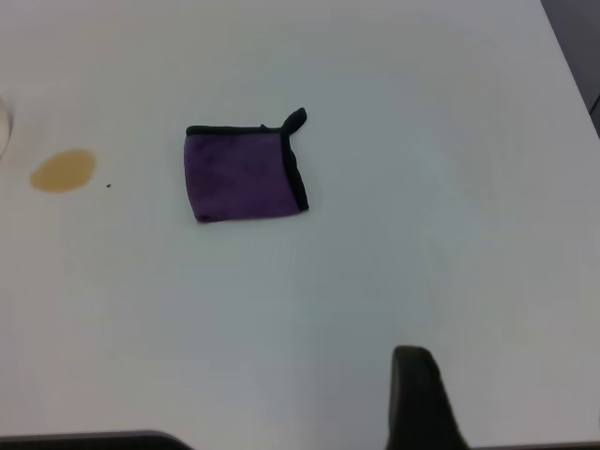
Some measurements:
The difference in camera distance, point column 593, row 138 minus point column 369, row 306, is 10.2 cm.
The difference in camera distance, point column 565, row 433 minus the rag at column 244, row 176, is -12.6 cm.
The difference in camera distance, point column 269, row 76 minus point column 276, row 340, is 17.2 cm.
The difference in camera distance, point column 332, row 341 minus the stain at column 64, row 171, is -10.0 cm.
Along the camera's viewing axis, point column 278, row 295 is 51.8 cm out.
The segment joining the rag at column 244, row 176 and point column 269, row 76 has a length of 15.4 cm.
